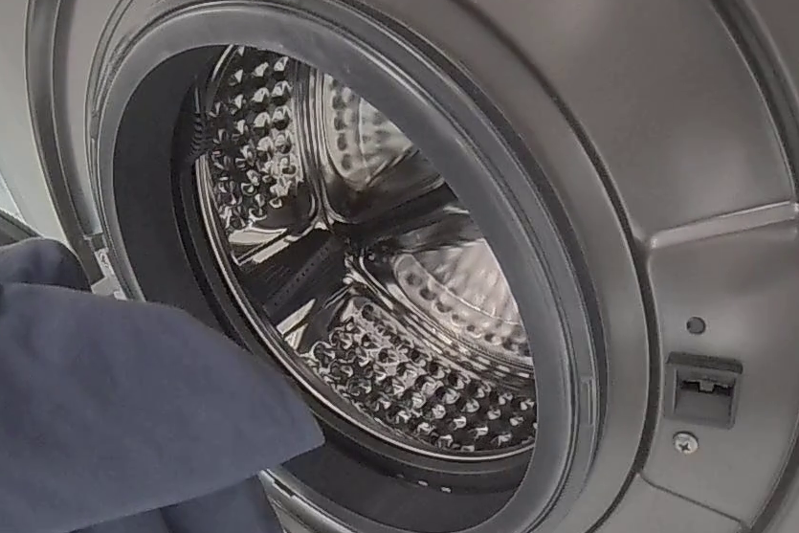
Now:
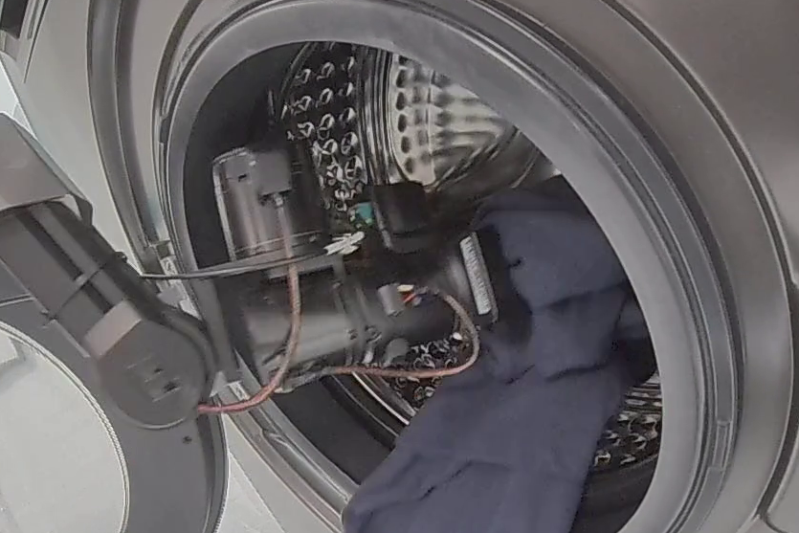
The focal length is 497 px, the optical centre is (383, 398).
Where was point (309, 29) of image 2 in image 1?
[215, 33]
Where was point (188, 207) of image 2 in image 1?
[117, 200]
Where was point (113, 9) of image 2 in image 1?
[50, 11]
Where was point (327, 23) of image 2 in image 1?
[230, 28]
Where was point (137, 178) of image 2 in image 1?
[72, 172]
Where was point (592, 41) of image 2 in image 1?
[449, 40]
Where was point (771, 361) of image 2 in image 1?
[625, 321]
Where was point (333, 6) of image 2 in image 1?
[235, 13]
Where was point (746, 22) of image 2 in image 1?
[575, 15]
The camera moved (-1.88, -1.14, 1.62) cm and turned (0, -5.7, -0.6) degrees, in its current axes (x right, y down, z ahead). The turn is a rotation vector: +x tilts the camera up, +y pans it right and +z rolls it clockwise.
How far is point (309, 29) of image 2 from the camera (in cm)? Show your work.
Match in image 1: (215, 33)
Lens distortion: too large to triangulate
Depth by eye ≈ 13.5 cm
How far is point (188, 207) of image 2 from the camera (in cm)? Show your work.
Match in image 1: (117, 200)
Lens distortion: too large to triangulate
Depth by eye ≈ 26.6 cm
